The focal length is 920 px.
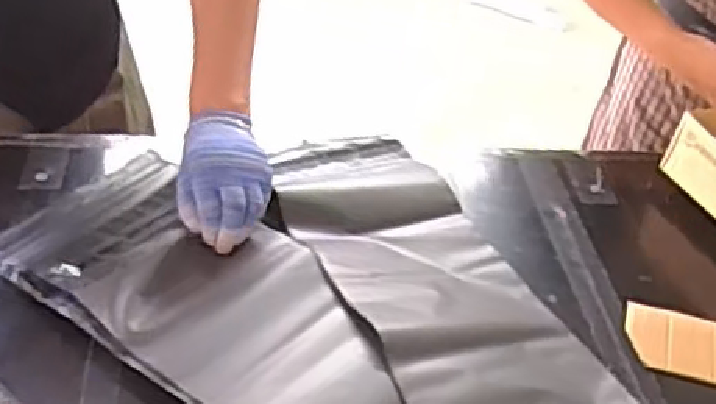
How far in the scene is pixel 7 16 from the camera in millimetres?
1037

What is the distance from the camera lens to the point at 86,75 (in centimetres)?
114.7

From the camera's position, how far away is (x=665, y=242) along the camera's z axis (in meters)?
1.08

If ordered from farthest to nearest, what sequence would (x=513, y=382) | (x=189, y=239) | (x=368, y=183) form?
(x=368, y=183), (x=189, y=239), (x=513, y=382)

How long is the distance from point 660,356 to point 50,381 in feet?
1.85

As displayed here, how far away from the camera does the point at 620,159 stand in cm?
112.5

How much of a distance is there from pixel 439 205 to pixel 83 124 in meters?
0.47

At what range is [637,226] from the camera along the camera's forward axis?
3.599ft

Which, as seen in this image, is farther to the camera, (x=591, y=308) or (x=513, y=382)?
(x=591, y=308)

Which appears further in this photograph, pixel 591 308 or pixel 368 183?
pixel 368 183

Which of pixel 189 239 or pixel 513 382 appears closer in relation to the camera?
pixel 513 382

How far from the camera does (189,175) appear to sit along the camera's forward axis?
89.6 cm

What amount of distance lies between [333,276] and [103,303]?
0.691ft

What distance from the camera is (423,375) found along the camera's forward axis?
0.80 meters

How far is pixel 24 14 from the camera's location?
1045mm

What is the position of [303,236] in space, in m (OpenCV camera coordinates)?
(-0.056, 0.036, 0.951)

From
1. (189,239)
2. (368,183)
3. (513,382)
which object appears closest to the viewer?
(513,382)

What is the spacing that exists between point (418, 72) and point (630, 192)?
188.7 centimetres

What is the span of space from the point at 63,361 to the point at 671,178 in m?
0.70

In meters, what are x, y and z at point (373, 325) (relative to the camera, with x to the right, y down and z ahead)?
(0.014, 0.110, 0.815)

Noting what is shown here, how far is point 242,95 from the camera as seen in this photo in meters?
0.98

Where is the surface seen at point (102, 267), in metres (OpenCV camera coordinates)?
(-0.238, 0.062, 0.861)

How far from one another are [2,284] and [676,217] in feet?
2.45
